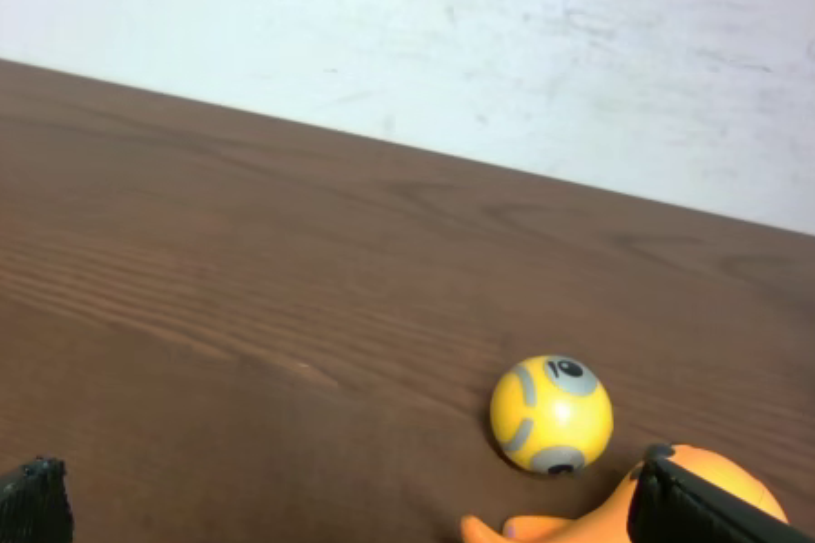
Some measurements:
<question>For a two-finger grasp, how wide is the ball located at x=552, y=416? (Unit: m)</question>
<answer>roughly 0.056 metres</answer>
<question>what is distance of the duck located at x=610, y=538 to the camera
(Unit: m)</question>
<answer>roughly 0.212 metres</answer>
